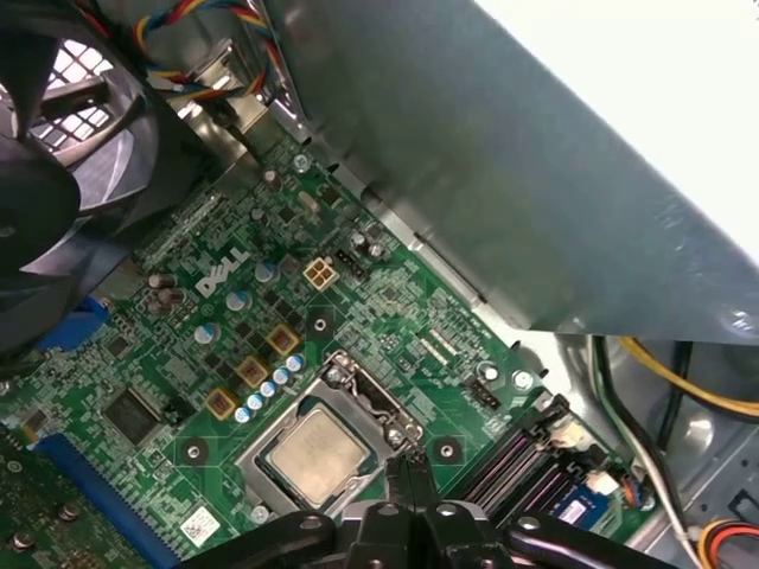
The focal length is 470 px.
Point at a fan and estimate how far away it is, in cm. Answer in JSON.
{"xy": [51, 208], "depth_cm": 11.0}
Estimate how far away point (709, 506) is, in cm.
20.2
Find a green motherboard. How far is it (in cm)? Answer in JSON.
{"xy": [269, 277], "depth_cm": 19.7}
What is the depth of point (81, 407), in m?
0.198
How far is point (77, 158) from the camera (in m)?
0.118
